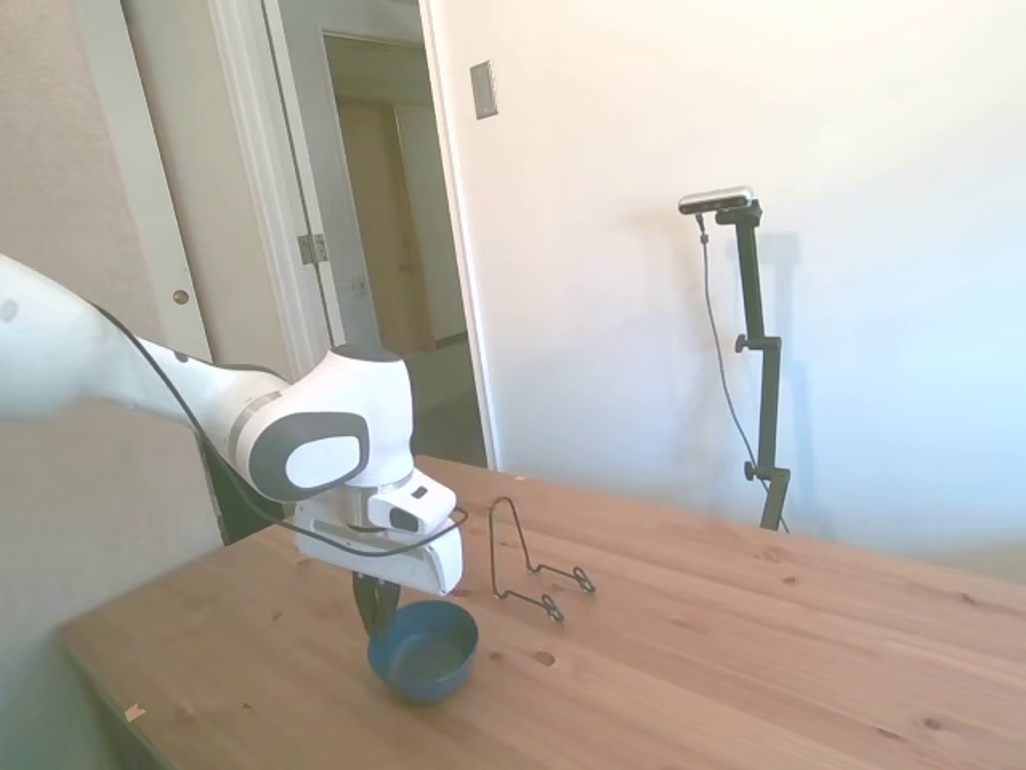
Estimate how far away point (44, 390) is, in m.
0.41
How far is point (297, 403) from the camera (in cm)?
56.4
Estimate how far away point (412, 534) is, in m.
0.64
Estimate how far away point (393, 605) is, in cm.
72.0
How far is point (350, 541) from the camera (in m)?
0.69
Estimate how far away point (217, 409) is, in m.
0.60
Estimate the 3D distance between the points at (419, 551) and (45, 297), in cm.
39.3
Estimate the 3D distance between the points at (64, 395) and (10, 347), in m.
0.05
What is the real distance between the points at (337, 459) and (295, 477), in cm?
3.9
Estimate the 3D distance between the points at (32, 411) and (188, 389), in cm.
17.1
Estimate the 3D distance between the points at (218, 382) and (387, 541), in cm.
23.3
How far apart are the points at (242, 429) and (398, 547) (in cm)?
20.7
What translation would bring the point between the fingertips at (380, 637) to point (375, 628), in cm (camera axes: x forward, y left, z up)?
-1.0, 0.3, 1.5
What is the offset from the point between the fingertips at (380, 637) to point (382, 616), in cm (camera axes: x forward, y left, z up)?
-2.7, -0.7, 3.4
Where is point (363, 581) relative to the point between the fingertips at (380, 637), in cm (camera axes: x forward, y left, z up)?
-3.1, 1.3, 7.5
